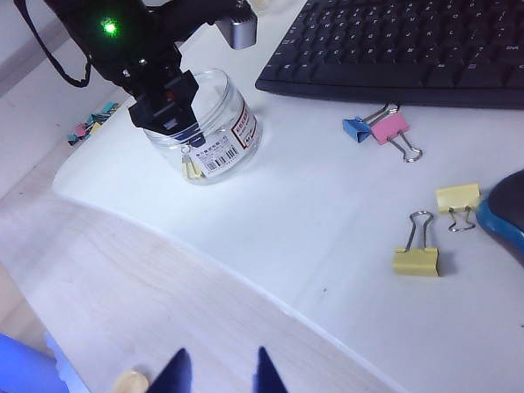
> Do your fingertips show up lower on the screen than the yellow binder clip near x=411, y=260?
Yes.
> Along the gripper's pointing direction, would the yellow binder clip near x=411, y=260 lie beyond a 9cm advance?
Yes.
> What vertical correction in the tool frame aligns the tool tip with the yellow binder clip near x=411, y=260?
Down by 7.9cm.
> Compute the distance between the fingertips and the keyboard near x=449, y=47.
Around 32.1cm.
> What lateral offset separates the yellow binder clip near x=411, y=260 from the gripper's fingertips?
Right by 9.7cm.
